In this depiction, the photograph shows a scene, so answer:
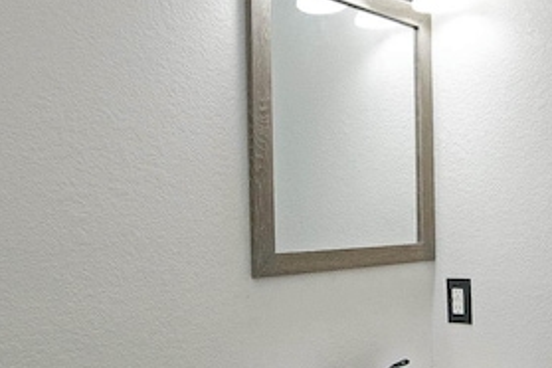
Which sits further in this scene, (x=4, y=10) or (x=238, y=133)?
(x=238, y=133)

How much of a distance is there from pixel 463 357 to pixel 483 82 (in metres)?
0.80

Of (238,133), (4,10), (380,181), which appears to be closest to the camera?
(4,10)

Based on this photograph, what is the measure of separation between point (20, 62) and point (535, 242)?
49.7 inches

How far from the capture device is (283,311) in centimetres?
152

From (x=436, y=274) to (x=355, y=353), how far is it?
39 cm

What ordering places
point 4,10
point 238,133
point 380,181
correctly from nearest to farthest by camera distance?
point 4,10 < point 238,133 < point 380,181

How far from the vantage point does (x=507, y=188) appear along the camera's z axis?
1.69 meters

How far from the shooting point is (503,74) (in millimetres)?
1704

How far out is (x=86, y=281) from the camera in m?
1.25

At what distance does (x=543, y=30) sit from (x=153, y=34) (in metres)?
0.99

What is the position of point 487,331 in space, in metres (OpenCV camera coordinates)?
(0.60, 0.42, 1.72)

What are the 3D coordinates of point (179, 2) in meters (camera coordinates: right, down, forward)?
(-0.20, -0.38, 1.42)

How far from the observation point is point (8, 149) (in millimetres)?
1182

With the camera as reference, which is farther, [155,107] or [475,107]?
[475,107]

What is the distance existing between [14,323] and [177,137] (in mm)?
471

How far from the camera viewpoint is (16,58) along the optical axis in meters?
1.21

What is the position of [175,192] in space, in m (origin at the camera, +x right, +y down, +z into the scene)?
(-0.20, 0.02, 1.38)

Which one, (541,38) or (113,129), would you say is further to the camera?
(541,38)

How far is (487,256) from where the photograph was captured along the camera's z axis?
5.68ft

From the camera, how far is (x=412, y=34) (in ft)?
6.08

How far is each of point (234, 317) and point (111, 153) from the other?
0.44 metres

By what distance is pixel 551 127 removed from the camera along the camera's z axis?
1.60 metres
